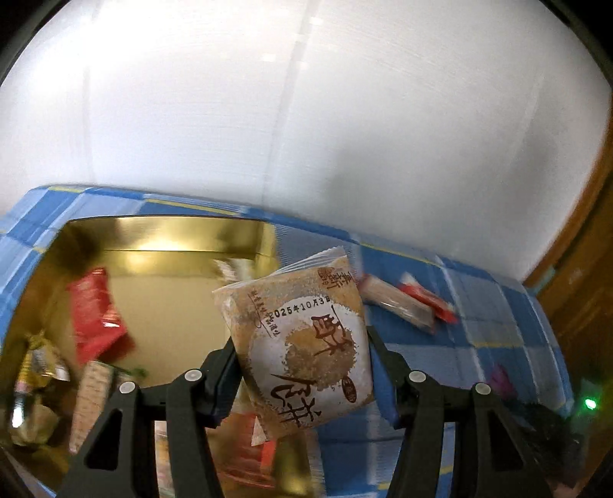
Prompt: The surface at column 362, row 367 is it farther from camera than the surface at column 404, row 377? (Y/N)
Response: Y

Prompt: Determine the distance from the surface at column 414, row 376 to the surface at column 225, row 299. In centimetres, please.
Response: 9 centimetres

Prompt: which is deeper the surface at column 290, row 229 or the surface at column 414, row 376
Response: the surface at column 290, row 229

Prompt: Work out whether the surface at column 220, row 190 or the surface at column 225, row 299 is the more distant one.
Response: the surface at column 220, row 190

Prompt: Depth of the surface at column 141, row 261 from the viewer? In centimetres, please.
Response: 22 centimetres

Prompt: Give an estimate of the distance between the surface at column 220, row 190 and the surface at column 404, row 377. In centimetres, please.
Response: 37 centimetres

